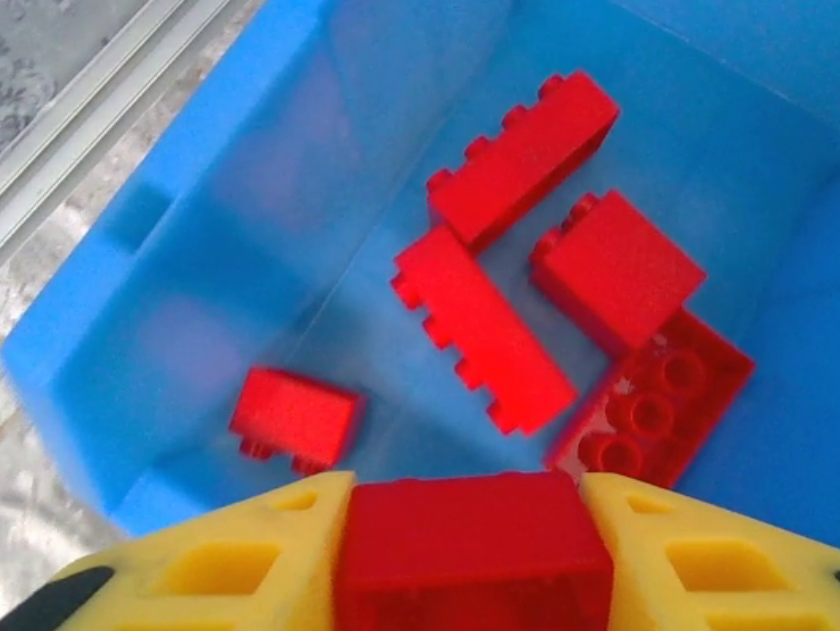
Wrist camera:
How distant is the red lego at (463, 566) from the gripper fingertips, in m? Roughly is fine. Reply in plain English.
Measured from the fingertips, the red lego at (463, 566) is 0.02 m away.
